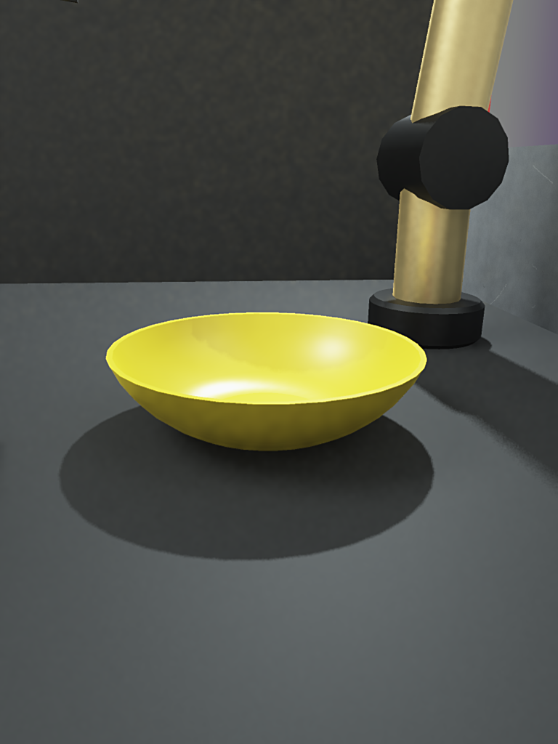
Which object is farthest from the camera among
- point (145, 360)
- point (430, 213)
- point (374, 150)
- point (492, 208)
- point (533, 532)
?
point (374, 150)

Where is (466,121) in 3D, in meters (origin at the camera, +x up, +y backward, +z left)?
(0.189, -0.460, -0.142)

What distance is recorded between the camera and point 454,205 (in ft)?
1.570

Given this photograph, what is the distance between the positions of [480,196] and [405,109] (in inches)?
15.62

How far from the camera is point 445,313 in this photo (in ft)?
1.632

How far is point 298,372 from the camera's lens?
0.409 m

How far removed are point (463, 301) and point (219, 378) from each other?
0.242 meters

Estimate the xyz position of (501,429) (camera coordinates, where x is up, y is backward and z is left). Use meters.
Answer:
(-0.033, -0.352, -0.129)

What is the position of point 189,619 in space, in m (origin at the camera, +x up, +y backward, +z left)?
(-0.081, -0.201, 0.029)

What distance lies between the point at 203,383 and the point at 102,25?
0.571 meters

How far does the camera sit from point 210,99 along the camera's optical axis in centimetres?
77.8

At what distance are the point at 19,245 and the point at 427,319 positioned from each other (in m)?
0.565

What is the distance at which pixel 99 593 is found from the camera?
0.212 meters

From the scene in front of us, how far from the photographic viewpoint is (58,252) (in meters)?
0.810

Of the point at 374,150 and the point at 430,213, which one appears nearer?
the point at 430,213

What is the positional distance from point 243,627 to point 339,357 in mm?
232

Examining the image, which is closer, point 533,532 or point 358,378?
point 533,532

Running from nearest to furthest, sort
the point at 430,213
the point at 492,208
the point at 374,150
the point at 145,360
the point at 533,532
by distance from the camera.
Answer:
the point at 533,532 < the point at 145,360 < the point at 430,213 < the point at 492,208 < the point at 374,150

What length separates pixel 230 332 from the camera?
1.379 feet

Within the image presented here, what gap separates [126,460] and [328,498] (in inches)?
4.17

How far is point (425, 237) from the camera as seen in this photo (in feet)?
1.643

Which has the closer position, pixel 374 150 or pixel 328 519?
pixel 328 519

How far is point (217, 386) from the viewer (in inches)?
15.54
